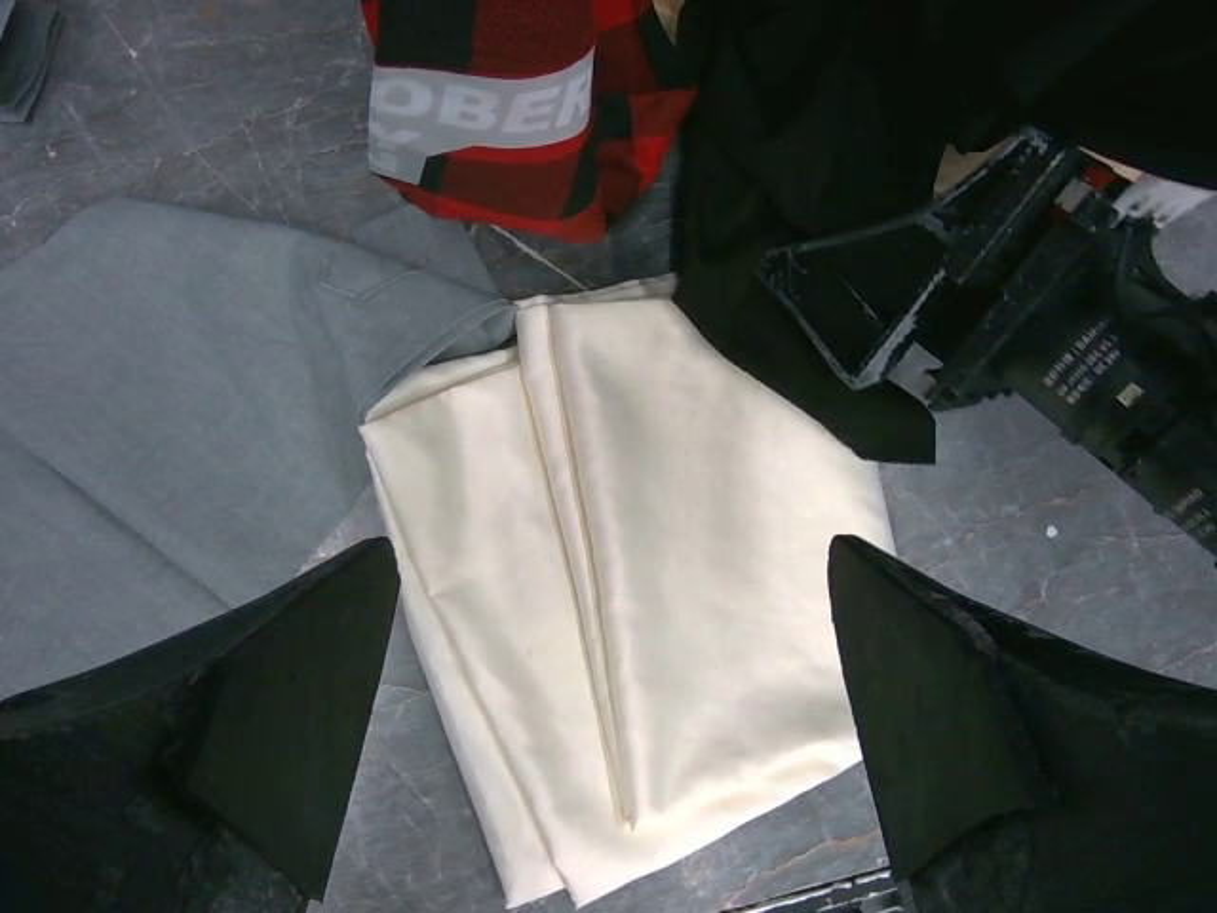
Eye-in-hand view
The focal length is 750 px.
What would you say the width of the cream cloth is?
A) 8.8 inches B) 17.8 inches C) 4.4 inches
=> A) 8.8 inches
How far is the cream cloth from me, looking through this camera?
A) 12.7 inches B) 19.7 inches
=> A) 12.7 inches
